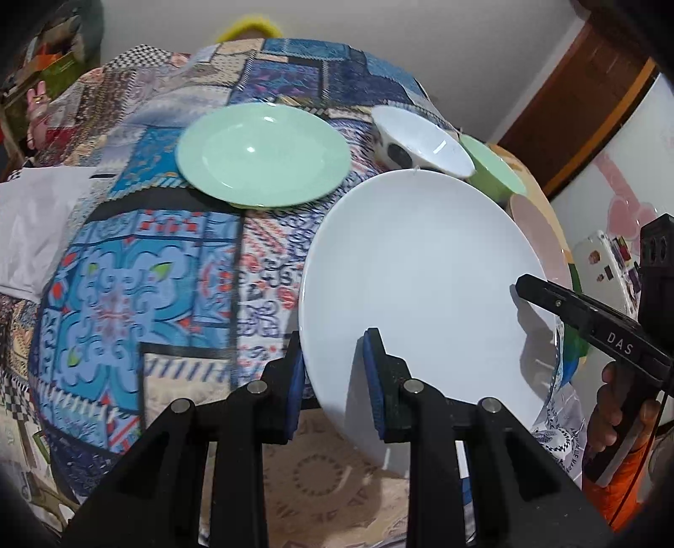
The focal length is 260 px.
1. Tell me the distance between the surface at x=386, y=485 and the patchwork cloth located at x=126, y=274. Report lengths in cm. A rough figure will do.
About 23 cm.
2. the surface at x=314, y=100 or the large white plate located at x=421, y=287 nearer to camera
The large white plate located at x=421, y=287.
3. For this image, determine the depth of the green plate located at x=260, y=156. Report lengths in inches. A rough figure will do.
About 9 in.
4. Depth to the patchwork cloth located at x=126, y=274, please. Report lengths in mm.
About 142 mm.
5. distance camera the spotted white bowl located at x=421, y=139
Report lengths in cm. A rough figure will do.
About 30 cm.
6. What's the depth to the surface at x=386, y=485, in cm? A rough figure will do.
About 12 cm.
